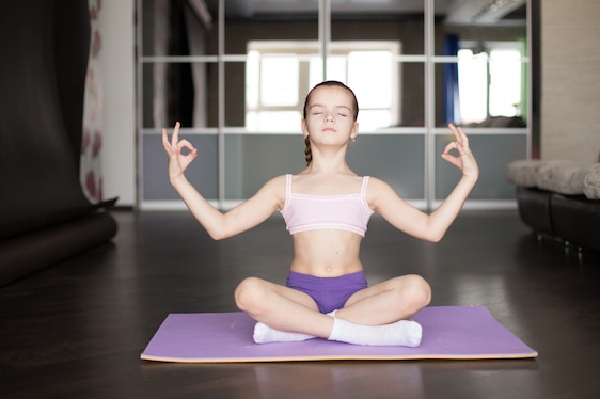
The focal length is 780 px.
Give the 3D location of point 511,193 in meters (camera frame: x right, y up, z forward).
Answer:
(1.98, 0.05, 7.23)

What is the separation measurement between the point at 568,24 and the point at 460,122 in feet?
4.27

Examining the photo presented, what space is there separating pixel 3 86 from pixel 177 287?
141 cm

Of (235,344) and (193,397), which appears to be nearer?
(193,397)

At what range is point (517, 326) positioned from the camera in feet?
7.81

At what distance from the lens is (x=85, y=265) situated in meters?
3.81

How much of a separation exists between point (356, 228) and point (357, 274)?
0.45ft

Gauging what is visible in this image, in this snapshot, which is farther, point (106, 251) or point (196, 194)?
point (106, 251)

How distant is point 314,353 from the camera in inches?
78.0

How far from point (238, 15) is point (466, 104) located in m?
2.24

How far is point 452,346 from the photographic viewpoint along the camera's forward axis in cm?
206

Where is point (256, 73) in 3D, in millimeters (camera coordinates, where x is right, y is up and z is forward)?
(-395, 1156, 7096)

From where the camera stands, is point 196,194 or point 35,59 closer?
point 196,194

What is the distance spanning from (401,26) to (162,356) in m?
5.64

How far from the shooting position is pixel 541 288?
3.06 metres

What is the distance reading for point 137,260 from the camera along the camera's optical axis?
13.0ft

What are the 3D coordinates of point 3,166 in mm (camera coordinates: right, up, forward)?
(-1362, 150, 3590)

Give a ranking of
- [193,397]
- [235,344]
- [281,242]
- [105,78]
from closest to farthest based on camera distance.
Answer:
[193,397] < [235,344] < [281,242] < [105,78]

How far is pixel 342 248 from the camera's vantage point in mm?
2190

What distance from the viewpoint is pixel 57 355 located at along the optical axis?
2092 millimetres

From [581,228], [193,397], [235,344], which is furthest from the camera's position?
[581,228]

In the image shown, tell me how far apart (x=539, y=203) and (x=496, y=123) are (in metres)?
2.73

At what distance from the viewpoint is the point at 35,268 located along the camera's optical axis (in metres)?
3.49
